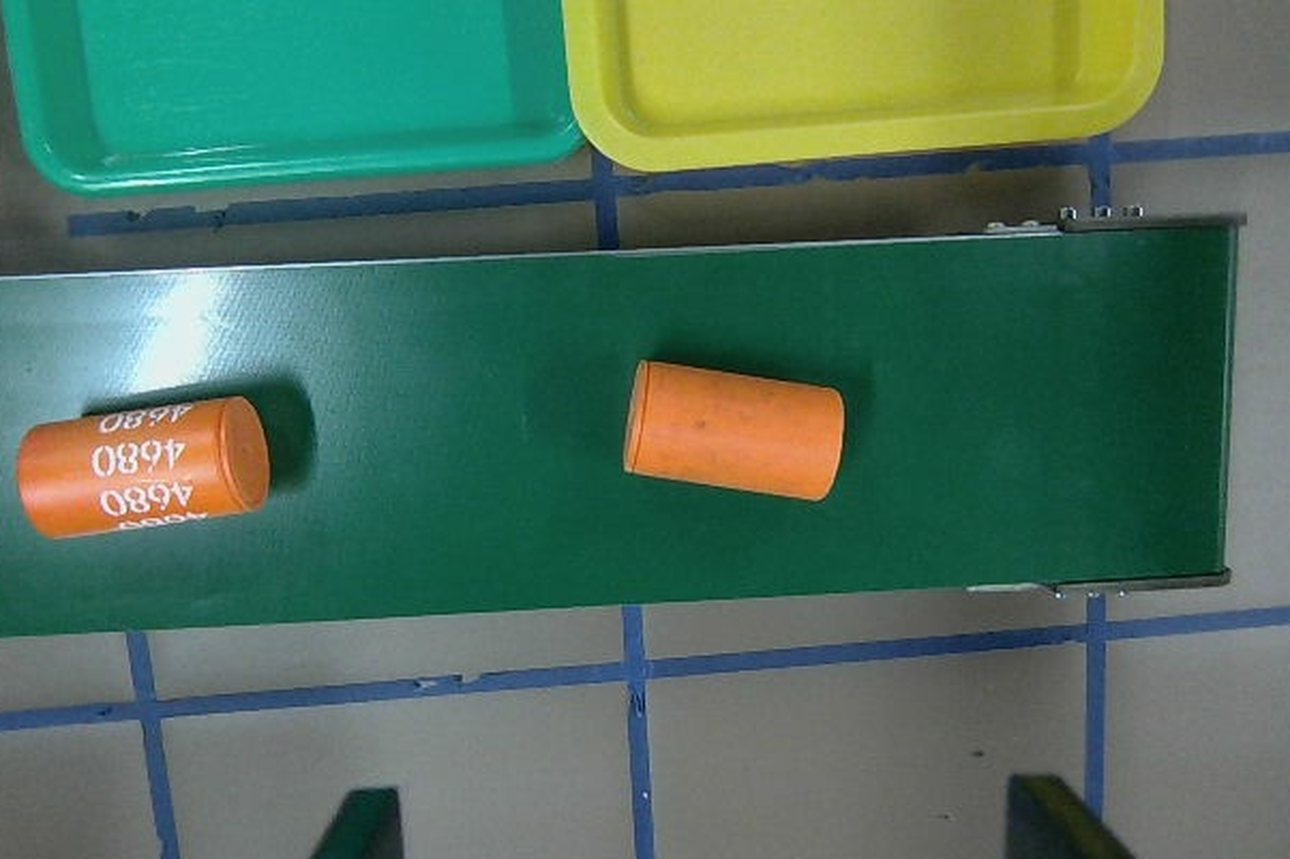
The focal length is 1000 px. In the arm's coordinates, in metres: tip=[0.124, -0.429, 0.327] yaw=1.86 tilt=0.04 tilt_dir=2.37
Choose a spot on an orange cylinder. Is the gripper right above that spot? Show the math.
Orange cylinder: at (183, 461)
Going straight down, the gripper lands at: (632, 526)
Offset right in the picture ≈ -0.174 m
Offset up in the picture ≈ 0.035 m
Picture right, in the arm's axes = (cos(yaw), sin(yaw)) = (cos(1.86), sin(1.86)) = (-0.285, 0.958)
Picture up, in the arm's axes = (-sin(yaw), cos(yaw)) = (-0.958, -0.285)
Move = offset right * picture right + offset up * picture up = -0.174 * (-0.285, 0.958) + 0.035 * (-0.958, -0.285) = (0.016, -0.177) m
New position = tip + move = (0.124, -0.429) + (0.016, -0.177) = (0.140, -0.606) m
Length of the move = sqrt(0.016^2 + (-0.177)^2) = 0.178 m
Lined up (within 0.02 m)? 0.178 >= 0.02, so no
